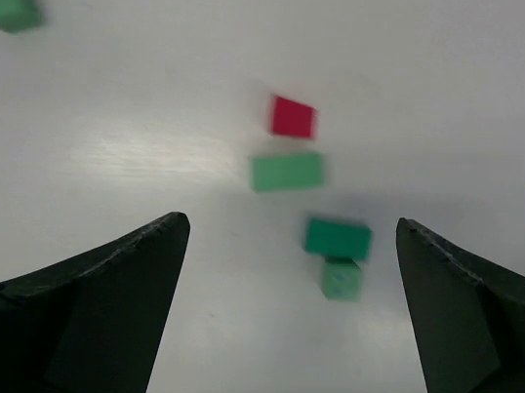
<question>Still short of the red block at [293, 119] after the jaws advance 24 centimetres straight ahead? Return a boolean.</question>
<answer>false</answer>
<question>How far is the green cube at [16, 11] displaced sideways from the gripper fingers?</question>
<answer>left by 22.4 centimetres</answer>
<question>How far would my fingertips travel in a straight line to get to the green block at [296, 170]?</question>
<answer>17.3 centimetres</answer>
